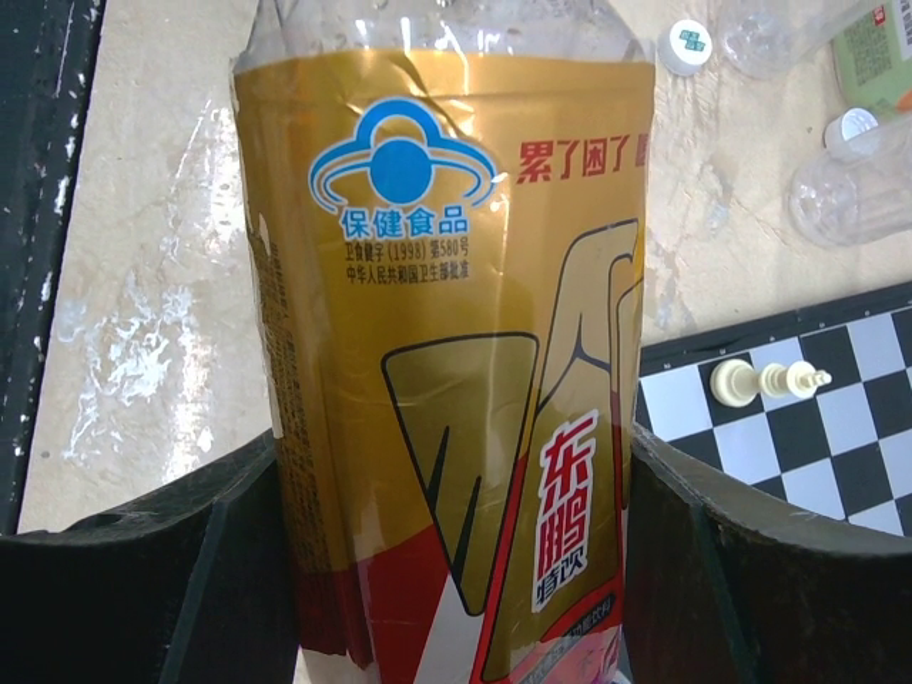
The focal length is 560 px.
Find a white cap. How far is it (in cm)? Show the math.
Location: (686, 46)
Opposite edges: (667, 66), (706, 27)
Size in the image = √((706 - 667)² + (66 - 27)²) = 55 px
Real size ≈ 3.4 cm
Distance from the camera = focal length × real size / size in the image = 560 × 3.4 / 55 = 34.6 cm
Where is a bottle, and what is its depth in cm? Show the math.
Location: (850, 198)
Opposite edges: (842, 142), (877, 240)
Size in the image = √((877 - 842)² + (240 - 142)²) = 104 px
Real size ≈ 6.1 cm
Distance from the camera = focal length × real size / size in the image = 560 × 6.1 / 104 = 32.8 cm
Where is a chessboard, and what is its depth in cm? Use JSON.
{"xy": [831, 452], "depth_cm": 31.9}
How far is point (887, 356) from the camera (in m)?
0.336
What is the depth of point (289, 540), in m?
0.103
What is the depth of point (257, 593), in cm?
9.4
